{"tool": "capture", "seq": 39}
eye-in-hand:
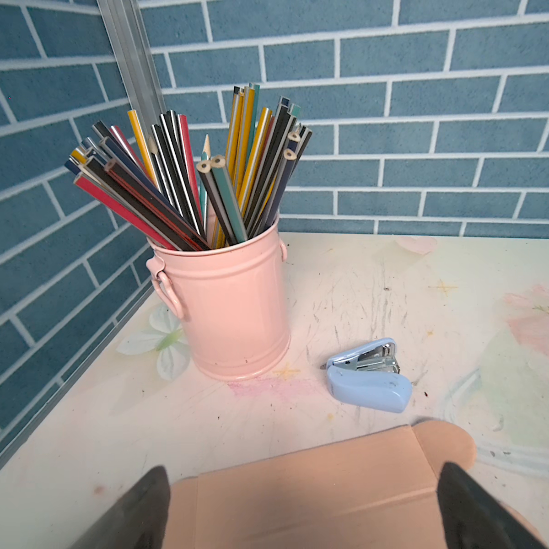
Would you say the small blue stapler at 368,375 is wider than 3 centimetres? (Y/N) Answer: Y
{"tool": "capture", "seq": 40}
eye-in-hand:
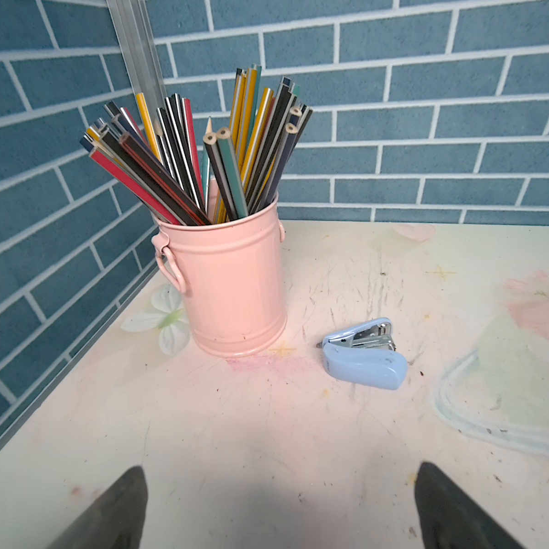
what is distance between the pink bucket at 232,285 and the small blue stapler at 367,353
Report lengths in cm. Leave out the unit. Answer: 11.2
